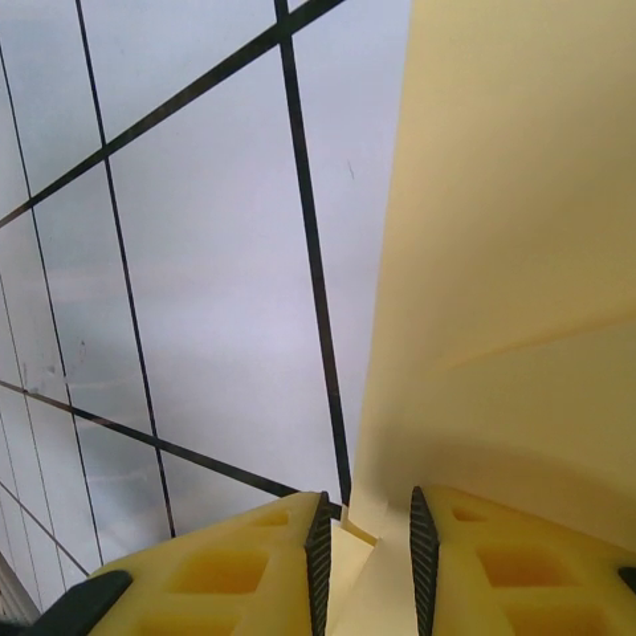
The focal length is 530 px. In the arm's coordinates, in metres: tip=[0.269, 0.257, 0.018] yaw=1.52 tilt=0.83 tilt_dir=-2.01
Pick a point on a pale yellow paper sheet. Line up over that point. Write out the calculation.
Pale yellow paper sheet: at (578, 358)
Where the gripper would land: (405, 498)
Gap right in the picture ≈ 0.031 m
Gap up in the picture ≈ 0.033 m
Picture right, in the arm's axes = (cos(yaw), sin(yaw)) = (cos(1.52), sin(1.52)) = (0.051, 0.999)
Picture up, in the arm's axes = (-sin(yaw), cos(yaw)) = (-0.999, 0.051)
Move = gap right · picture right + gap up · picture up = 0.031 · (0.051, 0.999) + 0.033 · (-0.999, 0.051) = (-0.031, 0.033) m
New position = tip + move = (0.269, 0.257) + (-0.031, 0.033) = (0.238, 0.290) m
Distance to move = √((-0.031)² + 0.033²) = 0.045 m
Already lined up (within 0.02 m)? 0.045 ≥ 0.02, so no
